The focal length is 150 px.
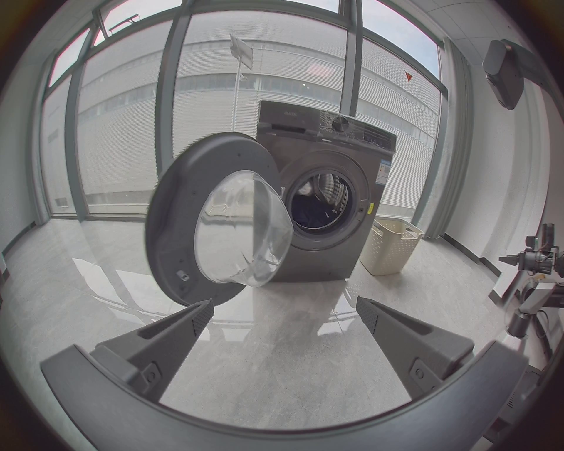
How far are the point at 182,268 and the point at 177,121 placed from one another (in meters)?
1.355

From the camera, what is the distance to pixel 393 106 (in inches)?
39.98

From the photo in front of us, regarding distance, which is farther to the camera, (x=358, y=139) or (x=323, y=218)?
(x=323, y=218)

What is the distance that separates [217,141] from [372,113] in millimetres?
1495

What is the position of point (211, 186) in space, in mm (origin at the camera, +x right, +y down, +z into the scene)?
(-125, -69, 253)

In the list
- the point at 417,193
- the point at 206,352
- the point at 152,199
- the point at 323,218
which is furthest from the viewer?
the point at 417,193

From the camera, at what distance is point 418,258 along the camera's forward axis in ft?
3.749

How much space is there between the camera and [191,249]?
0.823ft

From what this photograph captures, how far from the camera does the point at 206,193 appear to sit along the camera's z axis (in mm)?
247

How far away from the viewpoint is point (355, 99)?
916 mm

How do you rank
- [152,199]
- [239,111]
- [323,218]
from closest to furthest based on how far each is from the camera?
[152,199]
[323,218]
[239,111]

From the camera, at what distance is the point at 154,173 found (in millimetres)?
1105

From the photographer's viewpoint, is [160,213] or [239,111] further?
[239,111]

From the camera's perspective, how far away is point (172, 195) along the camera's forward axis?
0.673 ft

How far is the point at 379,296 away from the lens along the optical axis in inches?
29.91

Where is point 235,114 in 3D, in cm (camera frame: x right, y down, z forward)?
(-35.9, -87.5, 101.0)

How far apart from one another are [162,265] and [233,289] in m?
0.254

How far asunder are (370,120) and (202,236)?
156.8 cm

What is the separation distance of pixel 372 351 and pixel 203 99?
189.9 centimetres

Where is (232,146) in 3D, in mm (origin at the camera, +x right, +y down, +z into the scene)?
(-94, -153, 268)

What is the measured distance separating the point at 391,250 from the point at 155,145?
6.037 ft

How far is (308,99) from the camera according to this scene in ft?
3.339
